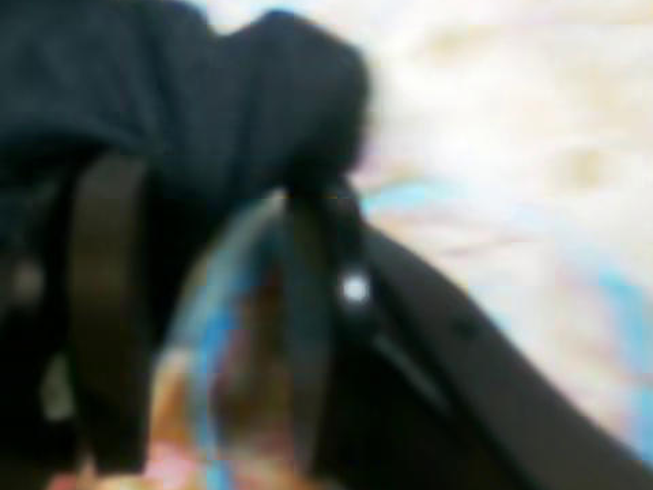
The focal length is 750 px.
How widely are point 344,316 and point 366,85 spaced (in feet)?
0.197

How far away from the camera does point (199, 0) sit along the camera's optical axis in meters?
0.129

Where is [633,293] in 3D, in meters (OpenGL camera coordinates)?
(0.052, -0.008, -0.139)

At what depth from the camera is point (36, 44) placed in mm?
122

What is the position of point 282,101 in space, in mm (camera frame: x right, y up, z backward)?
(-8, 23, -120)

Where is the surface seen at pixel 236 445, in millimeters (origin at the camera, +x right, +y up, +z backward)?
(-18, -39, -143)

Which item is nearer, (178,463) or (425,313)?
(425,313)

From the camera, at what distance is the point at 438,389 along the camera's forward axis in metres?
0.076

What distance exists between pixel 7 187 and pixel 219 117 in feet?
0.137

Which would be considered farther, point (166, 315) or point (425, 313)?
point (166, 315)

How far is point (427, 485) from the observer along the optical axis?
79 millimetres

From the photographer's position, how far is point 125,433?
3.68 inches

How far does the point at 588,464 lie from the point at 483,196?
7.7 centimetres

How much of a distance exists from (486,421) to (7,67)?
0.323 ft

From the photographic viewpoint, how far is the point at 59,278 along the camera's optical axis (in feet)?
0.289

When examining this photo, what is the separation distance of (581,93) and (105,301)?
9.0cm

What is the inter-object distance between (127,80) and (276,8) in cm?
3.1

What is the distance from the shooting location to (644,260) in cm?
13.8

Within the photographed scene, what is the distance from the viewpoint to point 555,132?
0.136 meters

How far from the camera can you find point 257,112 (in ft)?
0.392
